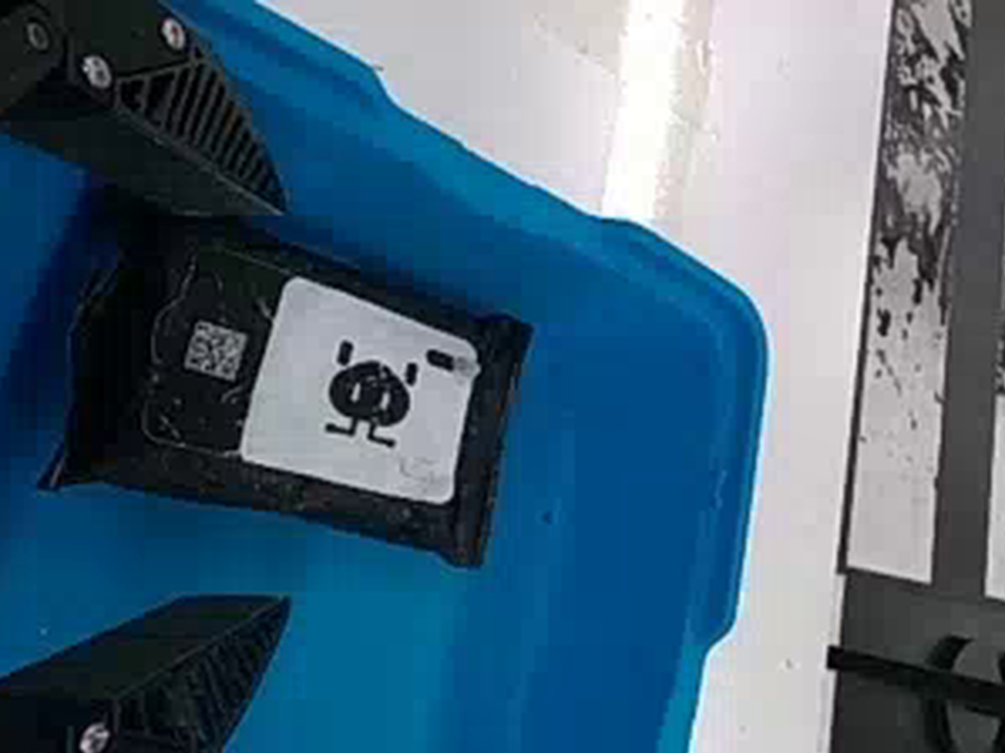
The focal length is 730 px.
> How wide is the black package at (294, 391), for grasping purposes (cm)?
Best guess: 7.6 centimeters.
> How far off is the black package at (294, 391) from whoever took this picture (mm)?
212 millimeters from the camera.
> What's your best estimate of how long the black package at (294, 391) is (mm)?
129 millimeters.
